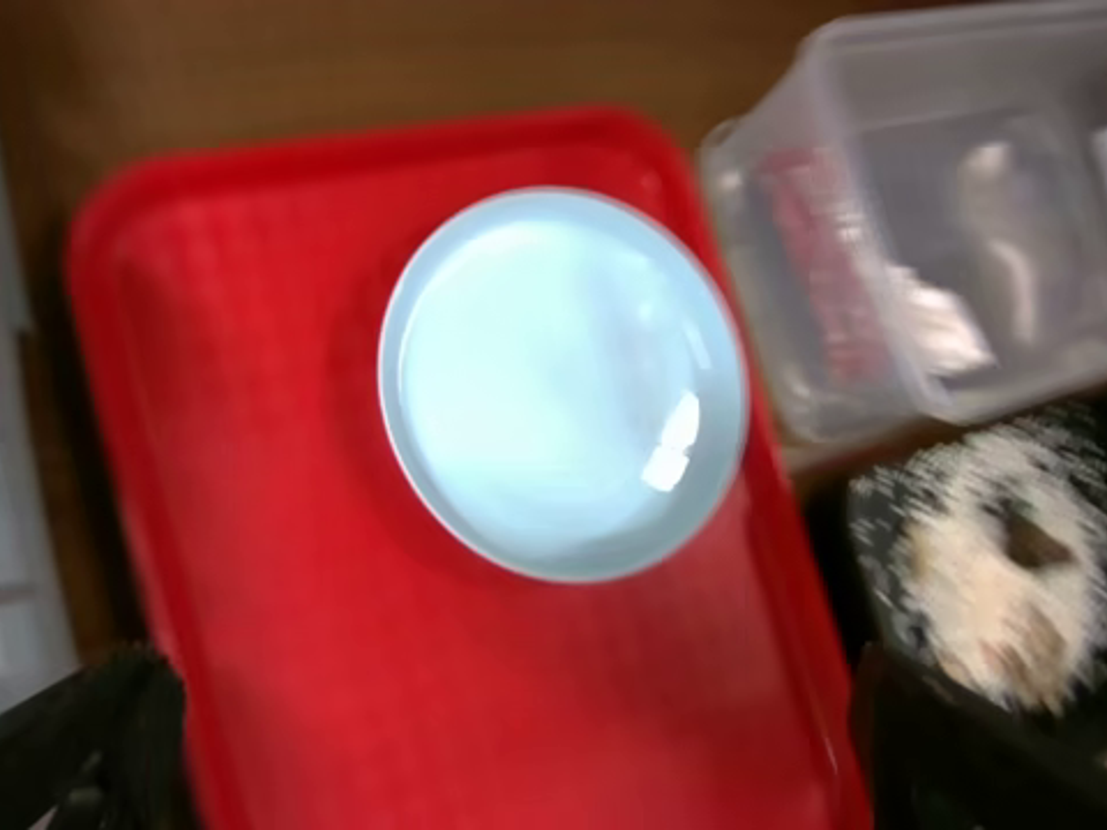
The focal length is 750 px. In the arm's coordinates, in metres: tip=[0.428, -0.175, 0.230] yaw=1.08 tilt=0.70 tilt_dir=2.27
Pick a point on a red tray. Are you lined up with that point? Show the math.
Red tray: at (430, 692)
Spot straight below the gripper: (345, 592)
Offset right in the picture ≈ 0.038 m
Offset up in the picture ≈ -0.043 m
Picture right, in the arm's axes = (cos(yaw), sin(yaw)) = (cos(1.08), sin(1.08)) = (0.471, 0.882)
Picture up, in the arm's axes = (-sin(yaw), cos(yaw)) = (-0.882, 0.471)
Move = offset right * picture right + offset up * picture up = 0.038 * (0.471, 0.882) + (-0.043) * (-0.882, 0.471) = (0.056, 0.013) m
Target = tip + move = (0.428, -0.175) + (0.056, 0.013) = (0.484, -0.162) m
Distance to move = sqrt(0.056^2 + 0.013^2) = 0.057 m
Lined up (within 0.02 m)? 0.057 >= 0.02, so no
